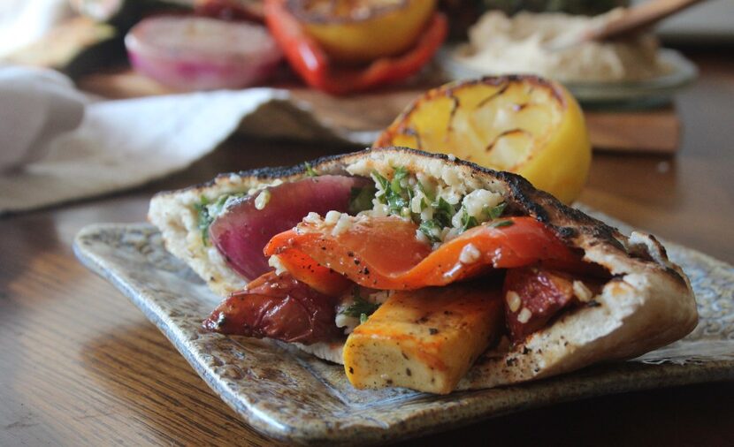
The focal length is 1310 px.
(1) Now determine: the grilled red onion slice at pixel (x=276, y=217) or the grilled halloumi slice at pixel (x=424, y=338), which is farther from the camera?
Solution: The grilled red onion slice.
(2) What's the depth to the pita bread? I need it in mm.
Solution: 347 millimetres.
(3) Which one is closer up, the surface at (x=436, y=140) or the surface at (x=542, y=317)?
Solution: The surface at (x=542, y=317).
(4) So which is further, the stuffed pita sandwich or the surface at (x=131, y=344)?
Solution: The surface at (x=131, y=344).
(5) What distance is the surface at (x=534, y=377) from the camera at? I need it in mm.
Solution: 350 millimetres.
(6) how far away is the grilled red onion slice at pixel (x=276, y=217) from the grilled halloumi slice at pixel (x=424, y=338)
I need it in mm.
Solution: 90 millimetres.
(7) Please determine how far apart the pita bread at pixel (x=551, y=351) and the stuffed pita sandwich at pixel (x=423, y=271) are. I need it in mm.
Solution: 43 millimetres.
